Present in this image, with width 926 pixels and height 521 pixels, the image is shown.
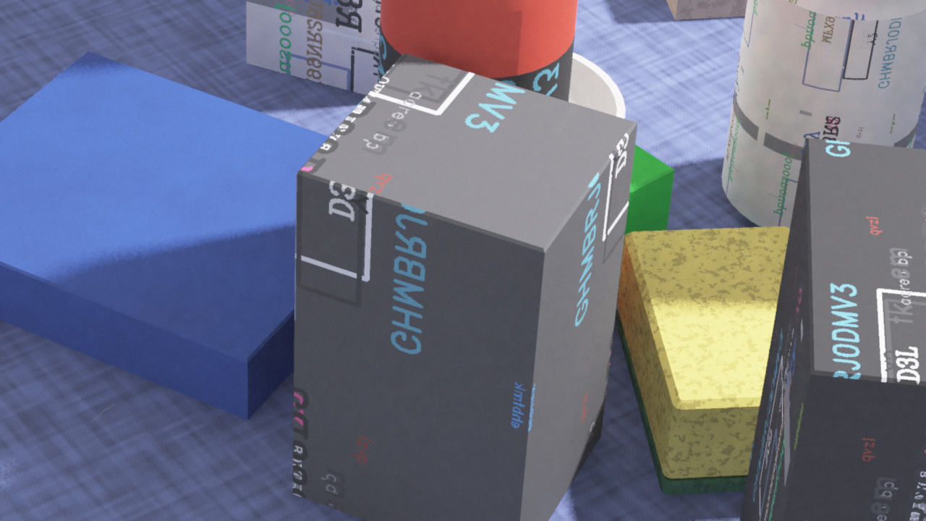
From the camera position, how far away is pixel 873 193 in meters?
0.62

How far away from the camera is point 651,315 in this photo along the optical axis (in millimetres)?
754

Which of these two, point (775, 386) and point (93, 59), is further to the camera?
point (93, 59)

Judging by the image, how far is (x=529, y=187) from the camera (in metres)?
0.66

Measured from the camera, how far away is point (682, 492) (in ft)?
2.44

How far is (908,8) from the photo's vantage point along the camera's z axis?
78.8cm

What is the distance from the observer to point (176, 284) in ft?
2.54

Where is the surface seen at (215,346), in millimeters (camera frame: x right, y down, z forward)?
(-77, 27, 750)

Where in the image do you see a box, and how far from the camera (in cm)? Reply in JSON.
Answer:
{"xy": [153, 230], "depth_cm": 79.4}

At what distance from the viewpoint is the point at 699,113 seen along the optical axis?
2.985 feet

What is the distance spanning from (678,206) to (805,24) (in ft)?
0.33

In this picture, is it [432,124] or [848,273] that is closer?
[848,273]

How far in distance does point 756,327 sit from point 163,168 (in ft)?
0.70

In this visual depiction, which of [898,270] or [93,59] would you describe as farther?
[93,59]

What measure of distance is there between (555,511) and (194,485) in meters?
0.11

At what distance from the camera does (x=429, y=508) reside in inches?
28.07

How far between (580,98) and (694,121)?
46 mm

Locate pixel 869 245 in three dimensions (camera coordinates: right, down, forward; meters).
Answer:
(0.102, -0.004, 0.603)
